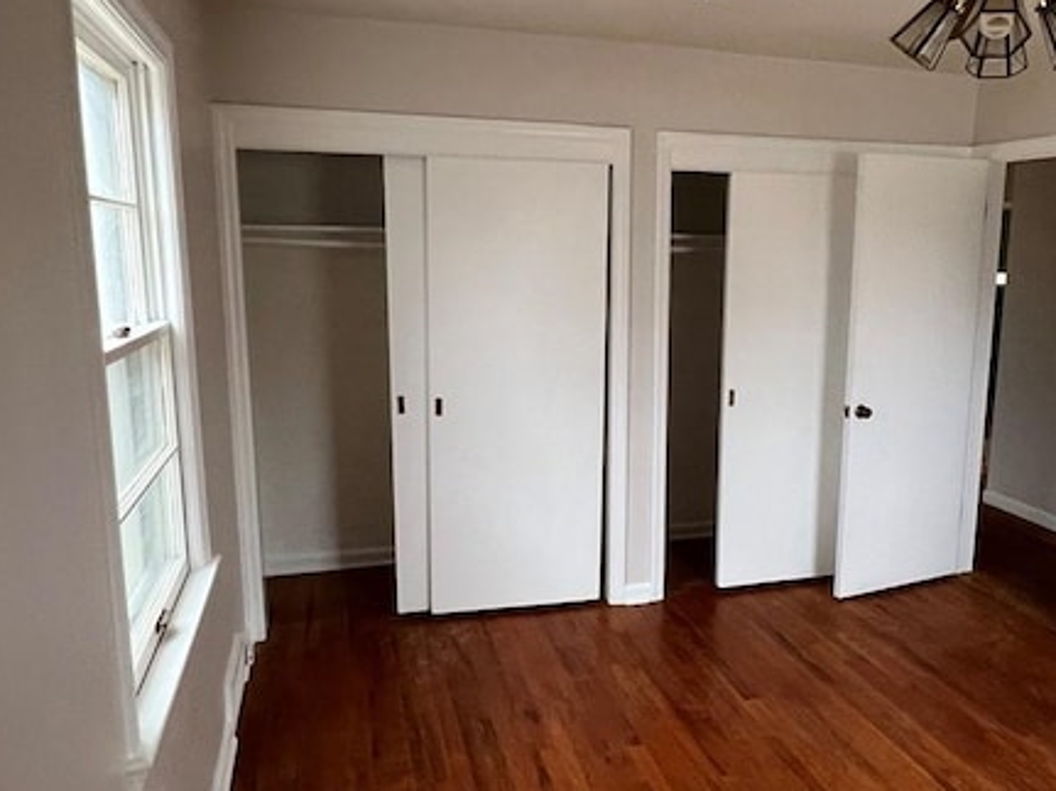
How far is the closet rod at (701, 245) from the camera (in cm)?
436.7
